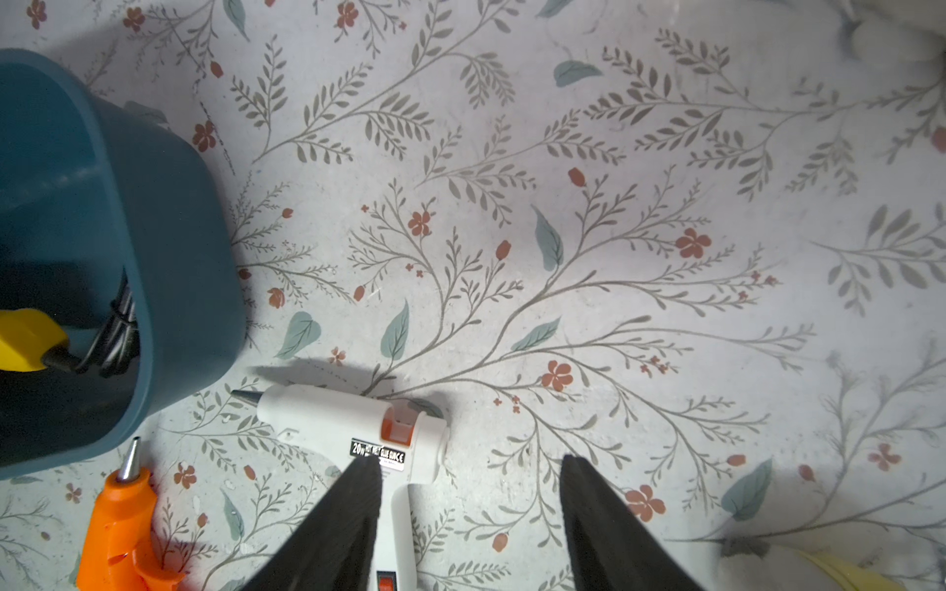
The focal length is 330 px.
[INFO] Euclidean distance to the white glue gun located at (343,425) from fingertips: 10.3 cm
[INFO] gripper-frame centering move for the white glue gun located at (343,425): left: 6.7 cm, then down: 4.9 cm
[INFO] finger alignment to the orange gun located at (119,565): left: 21.5 cm, then down: 14.4 cm
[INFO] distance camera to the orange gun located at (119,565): 20.3 cm
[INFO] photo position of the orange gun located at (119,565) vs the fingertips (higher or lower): lower
